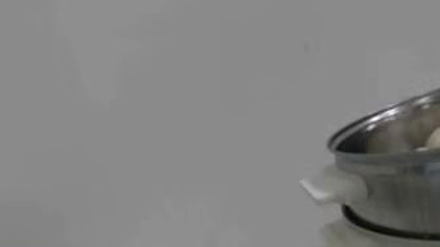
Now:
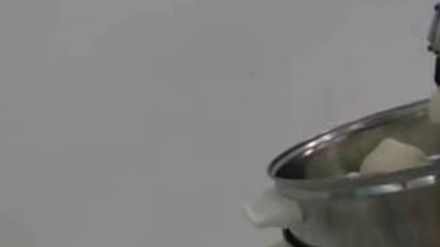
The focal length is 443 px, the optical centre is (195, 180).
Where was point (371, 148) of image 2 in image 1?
[438, 124]
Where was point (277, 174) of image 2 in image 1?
[338, 148]
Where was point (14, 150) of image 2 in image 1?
[68, 125]
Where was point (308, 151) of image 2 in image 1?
[370, 126]
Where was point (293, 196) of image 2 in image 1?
[356, 171]
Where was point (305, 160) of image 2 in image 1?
[367, 135]
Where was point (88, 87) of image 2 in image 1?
[141, 62]
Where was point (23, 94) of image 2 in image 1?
[77, 69]
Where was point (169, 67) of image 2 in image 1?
[222, 41]
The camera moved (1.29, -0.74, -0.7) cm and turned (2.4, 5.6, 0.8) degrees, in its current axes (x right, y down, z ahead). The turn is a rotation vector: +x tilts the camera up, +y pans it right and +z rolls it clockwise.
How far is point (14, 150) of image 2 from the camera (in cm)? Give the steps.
In image 1: (68, 125)
Lens distortion: small
Corrected for the turn = (68, 125) rotated by (-2.4, -5.6, -0.8) degrees = (20, 144)
Shift in x = 20 - 14 = 6 px, too small to triangulate
Depth by eye ≈ 71.8 cm
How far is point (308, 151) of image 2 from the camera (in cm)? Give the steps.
In image 1: (370, 126)
Lens distortion: small
Corrected for the turn = (370, 126) rotated by (-2.4, -5.6, -0.8) degrees = (320, 144)
Shift in x = 320 - 308 = 12 px
Pixels from centre = 320 - 195 = 125 px
Depth = (focal length * move right - pixels from centre * move ahead) / shift = (443 * 1.29 - 125 * (-0.7)) / 12 = (571.47 - (-87.5)) / 12 = 658.97 / 12 = 54.9 cm
